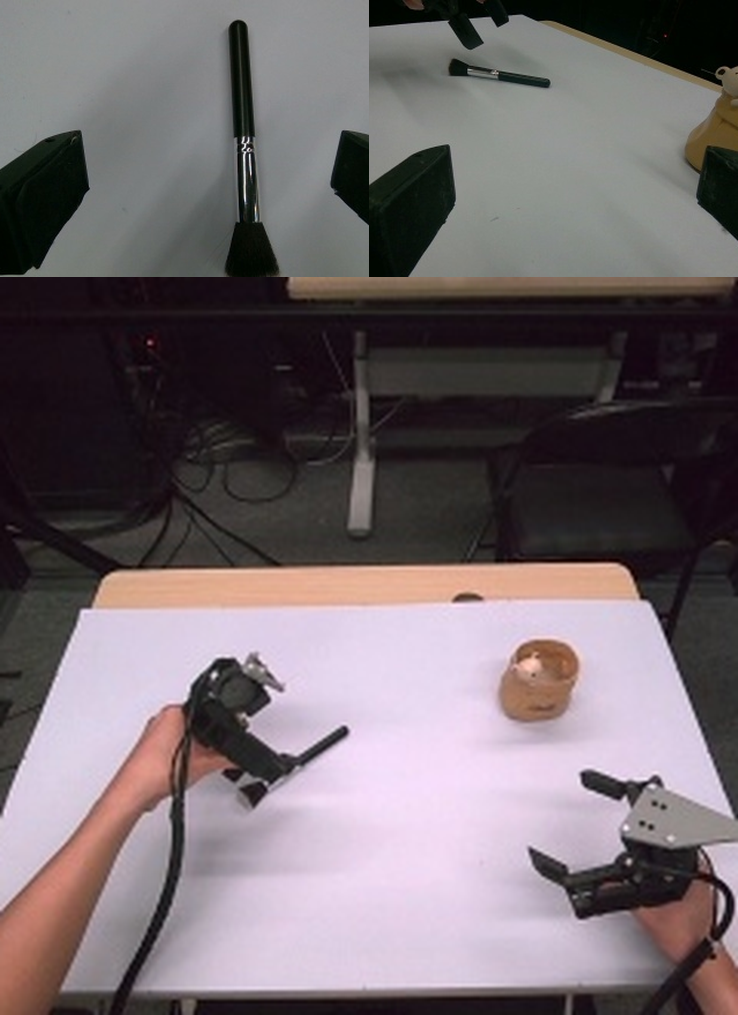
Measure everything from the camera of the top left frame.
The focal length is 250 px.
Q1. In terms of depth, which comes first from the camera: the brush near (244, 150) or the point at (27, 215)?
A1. the point at (27, 215)

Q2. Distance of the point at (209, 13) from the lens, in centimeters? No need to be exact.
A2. approximately 17 centimeters

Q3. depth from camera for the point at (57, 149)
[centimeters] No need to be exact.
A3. approximately 8 centimeters

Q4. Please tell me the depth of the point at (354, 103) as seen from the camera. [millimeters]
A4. approximately 146 millimeters

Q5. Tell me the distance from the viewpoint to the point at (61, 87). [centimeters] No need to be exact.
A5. approximately 16 centimeters

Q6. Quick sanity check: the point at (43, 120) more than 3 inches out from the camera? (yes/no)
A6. yes

